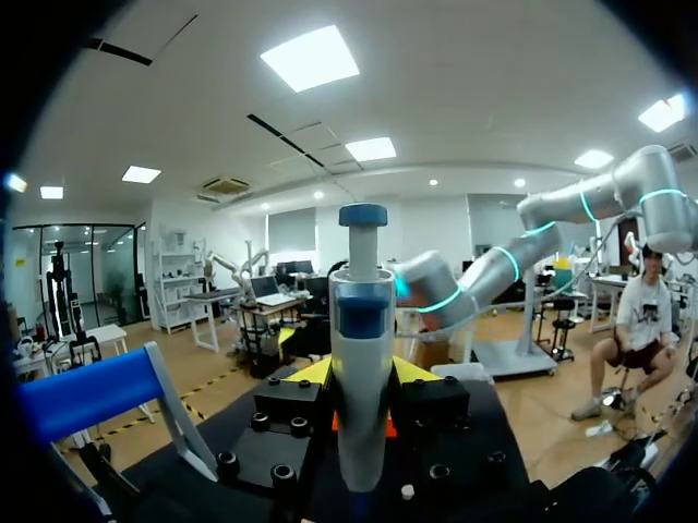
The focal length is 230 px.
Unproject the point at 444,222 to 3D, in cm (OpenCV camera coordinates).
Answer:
(189.1, -112.0, 488.4)

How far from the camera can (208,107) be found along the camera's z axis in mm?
1364

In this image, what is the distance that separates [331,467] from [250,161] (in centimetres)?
352.5

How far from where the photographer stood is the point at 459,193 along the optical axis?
470.1 cm

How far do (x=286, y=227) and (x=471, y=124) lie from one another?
513.8 cm

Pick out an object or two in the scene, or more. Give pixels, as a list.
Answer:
- pipette (362, 349)

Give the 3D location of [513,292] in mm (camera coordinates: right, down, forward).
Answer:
(3043, 397, 3882)

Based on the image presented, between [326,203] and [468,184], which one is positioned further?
[326,203]

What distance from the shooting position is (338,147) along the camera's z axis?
2.776 metres

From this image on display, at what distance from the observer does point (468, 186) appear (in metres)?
4.211

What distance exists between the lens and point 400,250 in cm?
515.3

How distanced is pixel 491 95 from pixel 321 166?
268.2cm

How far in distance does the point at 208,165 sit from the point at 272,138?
1.145 m

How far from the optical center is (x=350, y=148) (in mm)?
2746

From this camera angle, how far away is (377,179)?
3.883m

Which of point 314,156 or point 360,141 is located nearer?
point 360,141

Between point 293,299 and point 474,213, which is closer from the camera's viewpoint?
point 293,299

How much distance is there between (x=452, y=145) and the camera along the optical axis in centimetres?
267.5
